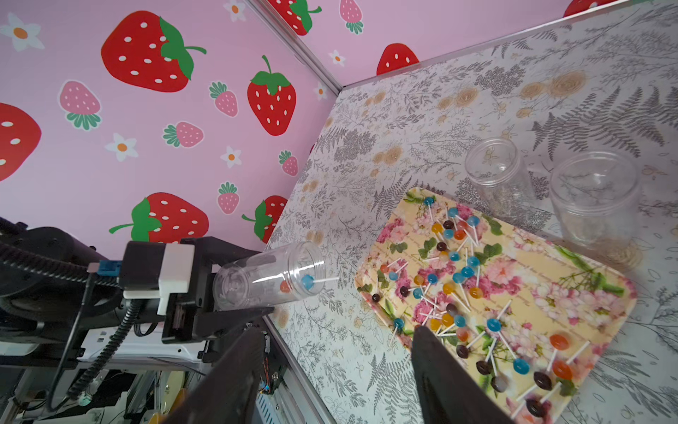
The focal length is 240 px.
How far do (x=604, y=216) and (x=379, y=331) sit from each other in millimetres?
316

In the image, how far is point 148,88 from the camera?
60.9 cm

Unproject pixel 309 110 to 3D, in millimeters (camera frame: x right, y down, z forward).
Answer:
(-93, -339, 886)

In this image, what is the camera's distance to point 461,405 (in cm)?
6.1

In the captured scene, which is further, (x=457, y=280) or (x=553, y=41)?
(x=553, y=41)

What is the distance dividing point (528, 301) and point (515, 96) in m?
0.309

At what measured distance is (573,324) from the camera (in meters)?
0.250

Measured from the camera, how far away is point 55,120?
52.8 cm

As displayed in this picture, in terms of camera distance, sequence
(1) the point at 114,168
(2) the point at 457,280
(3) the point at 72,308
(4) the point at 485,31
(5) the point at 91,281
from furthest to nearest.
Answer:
1. (1) the point at 114,168
2. (4) the point at 485,31
3. (2) the point at 457,280
4. (3) the point at 72,308
5. (5) the point at 91,281

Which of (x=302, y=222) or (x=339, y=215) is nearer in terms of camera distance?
(x=339, y=215)

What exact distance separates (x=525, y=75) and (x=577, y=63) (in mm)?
62

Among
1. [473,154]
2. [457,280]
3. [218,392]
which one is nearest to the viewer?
[218,392]

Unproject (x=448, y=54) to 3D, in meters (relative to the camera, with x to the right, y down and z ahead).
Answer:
(0.268, -0.336, 0.556)

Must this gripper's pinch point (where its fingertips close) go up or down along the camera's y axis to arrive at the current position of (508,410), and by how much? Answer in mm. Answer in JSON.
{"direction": "down", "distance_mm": 156}

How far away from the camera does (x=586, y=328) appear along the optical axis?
243 millimetres

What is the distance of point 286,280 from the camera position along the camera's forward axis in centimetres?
21.6

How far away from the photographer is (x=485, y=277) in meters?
0.322

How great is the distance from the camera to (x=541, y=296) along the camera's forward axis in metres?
0.275

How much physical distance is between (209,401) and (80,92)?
78.8 cm

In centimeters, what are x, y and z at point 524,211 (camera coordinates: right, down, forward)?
(26.1, 0.4, 32.5)

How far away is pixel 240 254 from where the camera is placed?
264mm

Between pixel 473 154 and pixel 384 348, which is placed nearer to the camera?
pixel 473 154

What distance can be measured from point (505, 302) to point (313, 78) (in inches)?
33.44

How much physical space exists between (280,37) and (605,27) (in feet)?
2.507

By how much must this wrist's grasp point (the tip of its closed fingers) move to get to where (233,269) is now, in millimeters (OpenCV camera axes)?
(-98, 5, 133)

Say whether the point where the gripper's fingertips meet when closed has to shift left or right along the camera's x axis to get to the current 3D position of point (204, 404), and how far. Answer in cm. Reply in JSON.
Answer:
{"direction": "left", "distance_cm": 3.4}

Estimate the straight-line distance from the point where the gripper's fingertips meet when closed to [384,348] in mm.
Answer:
342
